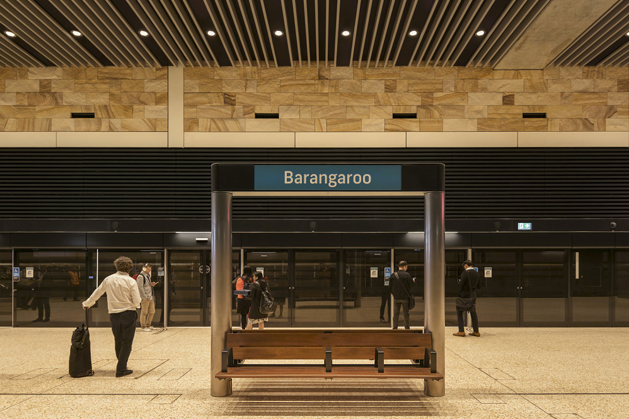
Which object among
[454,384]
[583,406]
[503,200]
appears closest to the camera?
[583,406]

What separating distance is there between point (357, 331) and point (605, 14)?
7692 mm

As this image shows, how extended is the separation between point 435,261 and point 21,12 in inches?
348

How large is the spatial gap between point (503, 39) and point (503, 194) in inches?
140

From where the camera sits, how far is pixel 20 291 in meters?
10.7

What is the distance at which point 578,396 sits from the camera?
510 cm

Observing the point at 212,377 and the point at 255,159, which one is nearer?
the point at 212,377

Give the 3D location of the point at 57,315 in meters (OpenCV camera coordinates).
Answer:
(-6.16, 2.54, 10.77)

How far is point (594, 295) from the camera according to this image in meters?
10.1

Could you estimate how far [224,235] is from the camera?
5.54m

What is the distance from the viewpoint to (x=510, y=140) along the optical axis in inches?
405

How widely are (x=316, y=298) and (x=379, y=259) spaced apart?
5.80 ft

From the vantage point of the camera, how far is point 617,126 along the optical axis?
10079mm

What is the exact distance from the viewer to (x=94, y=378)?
6.20 metres

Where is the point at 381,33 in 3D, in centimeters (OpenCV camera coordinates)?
(145, -379, 912)

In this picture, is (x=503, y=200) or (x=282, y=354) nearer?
(x=282, y=354)

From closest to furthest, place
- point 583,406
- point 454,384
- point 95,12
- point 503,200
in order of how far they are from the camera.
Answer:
1. point 583,406
2. point 454,384
3. point 95,12
4. point 503,200

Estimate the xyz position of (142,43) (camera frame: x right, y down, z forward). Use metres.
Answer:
(-3.75, -3.62, 9.59)

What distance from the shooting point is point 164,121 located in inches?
421

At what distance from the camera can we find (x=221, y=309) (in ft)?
18.1

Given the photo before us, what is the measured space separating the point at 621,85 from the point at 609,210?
309cm

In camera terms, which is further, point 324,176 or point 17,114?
point 17,114

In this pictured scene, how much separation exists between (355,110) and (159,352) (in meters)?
6.76
